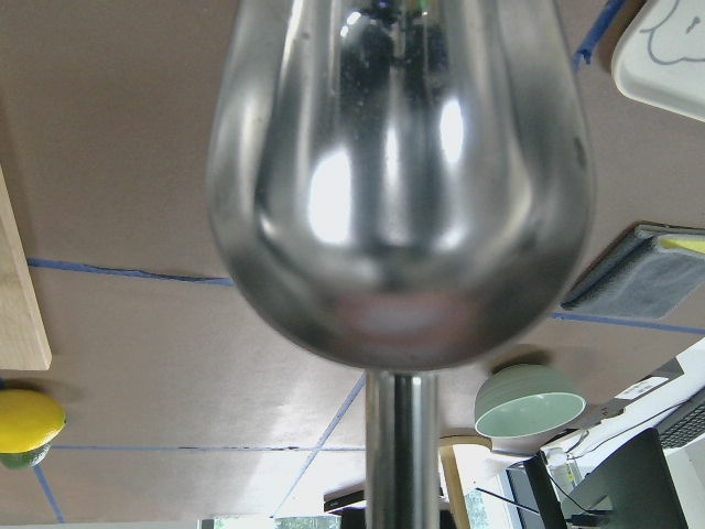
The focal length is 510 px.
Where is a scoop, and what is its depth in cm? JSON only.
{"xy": [400, 181], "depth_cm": 9.0}
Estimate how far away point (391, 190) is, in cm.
9.0
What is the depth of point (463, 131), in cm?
9.3
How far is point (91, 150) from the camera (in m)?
0.327
